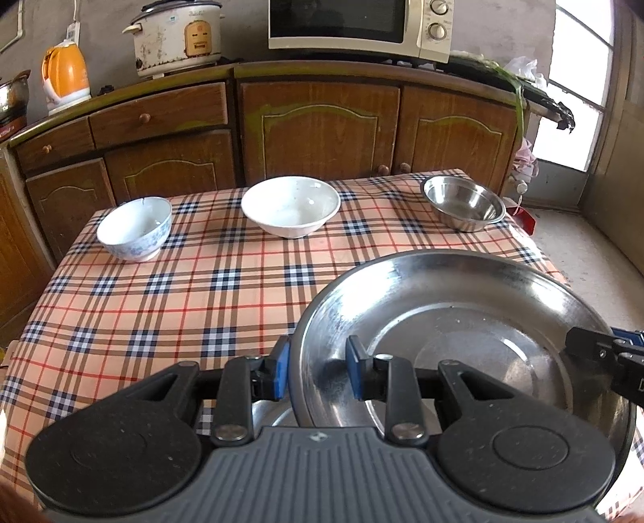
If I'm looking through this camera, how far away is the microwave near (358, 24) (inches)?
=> The depth is 21.1 in.
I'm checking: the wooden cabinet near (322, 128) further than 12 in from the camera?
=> Yes
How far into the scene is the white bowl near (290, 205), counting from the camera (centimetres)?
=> Depth: 51.3 cm.
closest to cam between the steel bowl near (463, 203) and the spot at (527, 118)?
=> The steel bowl near (463, 203), by the look of it.
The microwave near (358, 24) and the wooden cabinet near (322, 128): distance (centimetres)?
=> It's about 30.0 cm.
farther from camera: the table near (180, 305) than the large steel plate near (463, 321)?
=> Yes
